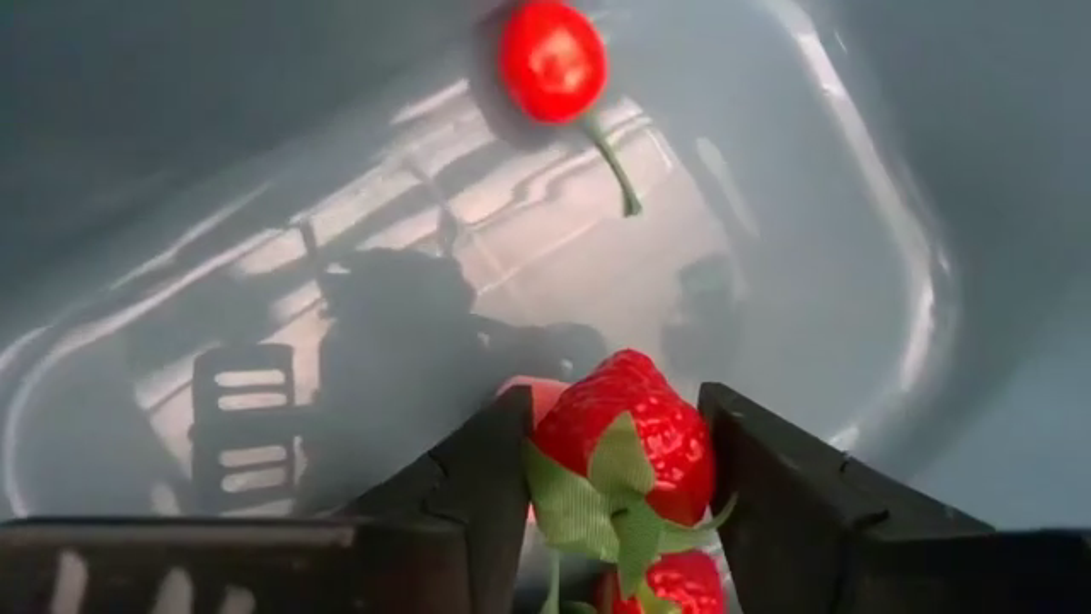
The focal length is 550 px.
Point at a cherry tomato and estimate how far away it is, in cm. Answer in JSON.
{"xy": [551, 43], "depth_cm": 11.8}
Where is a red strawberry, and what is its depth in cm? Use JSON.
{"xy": [684, 577], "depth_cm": 12.4}
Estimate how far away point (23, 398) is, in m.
0.103
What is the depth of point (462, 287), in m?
0.130
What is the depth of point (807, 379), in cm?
16.3
